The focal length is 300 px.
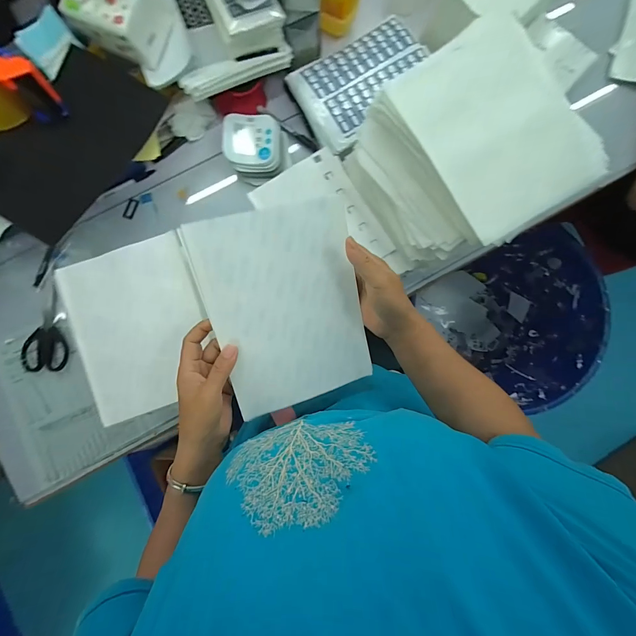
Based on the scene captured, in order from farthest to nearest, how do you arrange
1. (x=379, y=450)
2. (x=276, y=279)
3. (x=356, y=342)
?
(x=356, y=342), (x=276, y=279), (x=379, y=450)

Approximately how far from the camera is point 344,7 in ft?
1.866

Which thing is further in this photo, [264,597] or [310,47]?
[310,47]

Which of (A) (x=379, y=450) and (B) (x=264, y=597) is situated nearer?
(B) (x=264, y=597)

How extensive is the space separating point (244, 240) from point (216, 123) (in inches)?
16.64

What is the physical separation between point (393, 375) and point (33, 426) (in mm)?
633

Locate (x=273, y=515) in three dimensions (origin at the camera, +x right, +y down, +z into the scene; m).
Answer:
(-0.035, 0.159, 0.241)

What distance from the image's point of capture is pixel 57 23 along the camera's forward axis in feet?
1.656

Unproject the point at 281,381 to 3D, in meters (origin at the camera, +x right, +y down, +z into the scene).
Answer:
(-0.044, 0.076, 0.359)

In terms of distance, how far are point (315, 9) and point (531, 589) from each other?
760 millimetres

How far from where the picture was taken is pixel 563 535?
19.3cm

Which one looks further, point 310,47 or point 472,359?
point 472,359

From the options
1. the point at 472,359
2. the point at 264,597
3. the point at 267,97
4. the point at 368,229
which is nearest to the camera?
the point at 264,597

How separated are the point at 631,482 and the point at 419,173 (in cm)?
157.6

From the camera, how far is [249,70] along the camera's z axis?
0.537 meters

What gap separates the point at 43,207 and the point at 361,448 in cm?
56.4

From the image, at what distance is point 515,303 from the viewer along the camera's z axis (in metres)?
1.076

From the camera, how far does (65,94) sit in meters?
0.502

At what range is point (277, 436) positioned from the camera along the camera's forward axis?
1.016ft

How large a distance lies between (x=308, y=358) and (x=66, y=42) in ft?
2.158

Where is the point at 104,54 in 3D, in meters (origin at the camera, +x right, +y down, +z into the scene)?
(-0.356, -0.437, 0.506)

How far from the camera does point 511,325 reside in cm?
110.3

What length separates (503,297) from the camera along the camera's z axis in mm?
1116
